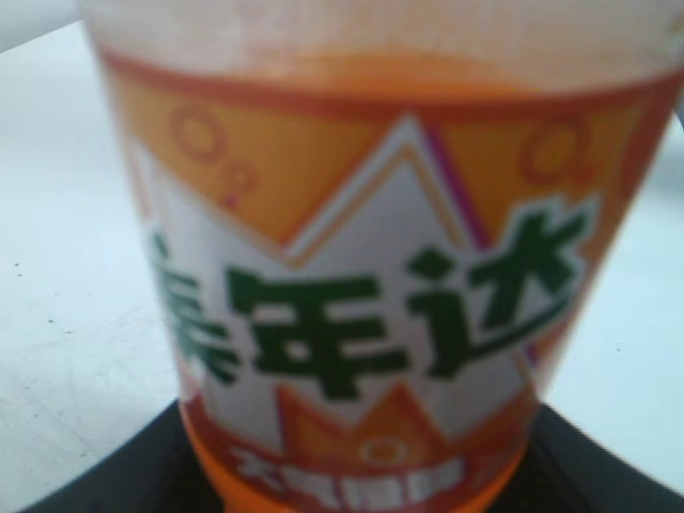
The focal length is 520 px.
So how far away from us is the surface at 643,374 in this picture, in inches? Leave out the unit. 9.1
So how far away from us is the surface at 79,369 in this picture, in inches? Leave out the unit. 8.7
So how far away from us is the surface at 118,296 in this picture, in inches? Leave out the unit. 9.9
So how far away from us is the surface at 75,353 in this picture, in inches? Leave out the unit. 8.9
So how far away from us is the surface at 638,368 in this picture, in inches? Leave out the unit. 9.2
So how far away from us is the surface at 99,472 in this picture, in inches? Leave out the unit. 3.0
